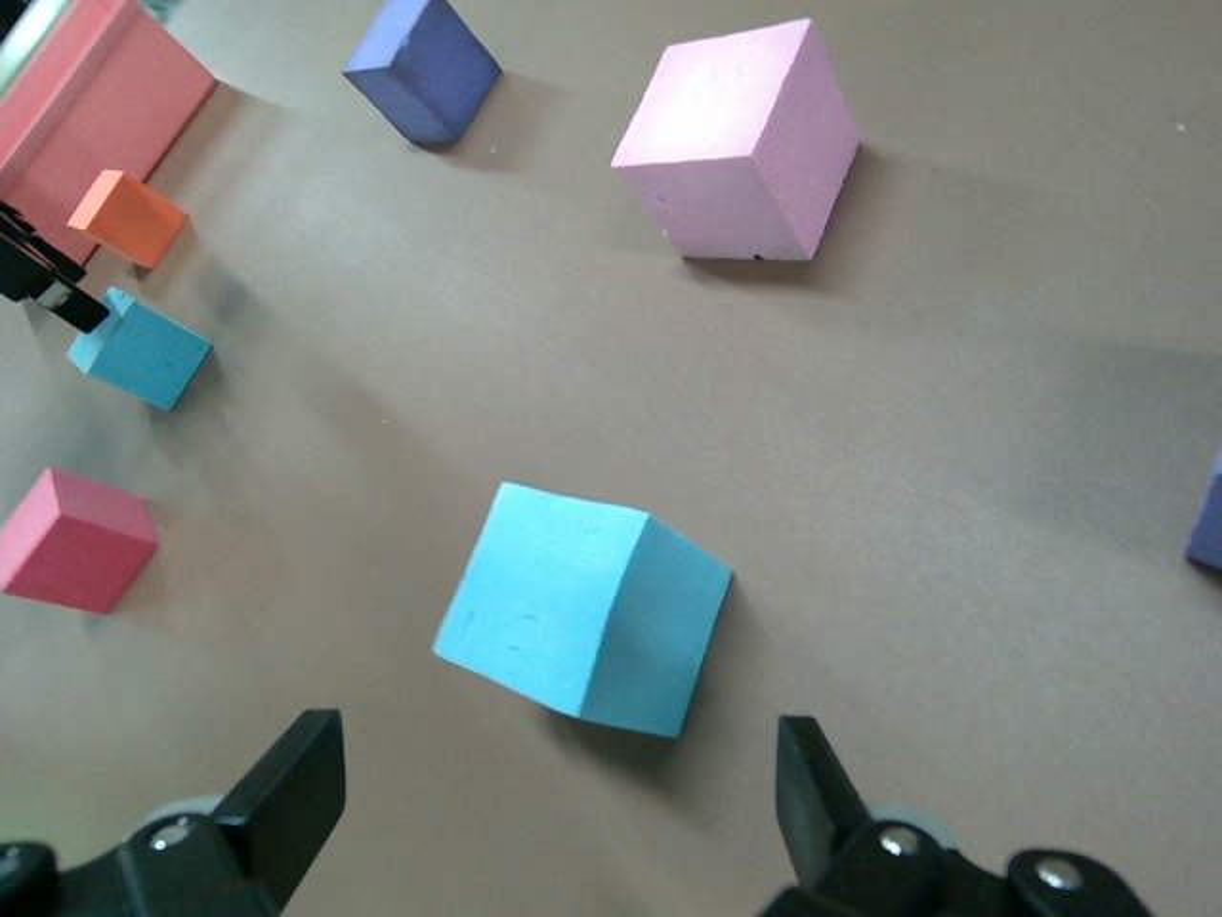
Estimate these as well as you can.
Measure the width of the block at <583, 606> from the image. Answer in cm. 8.3 centimeters
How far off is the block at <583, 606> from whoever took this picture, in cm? 21.4 centimeters
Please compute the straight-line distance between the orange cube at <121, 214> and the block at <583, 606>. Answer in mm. 695 millimeters
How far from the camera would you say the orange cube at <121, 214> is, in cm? 67.4 centimeters
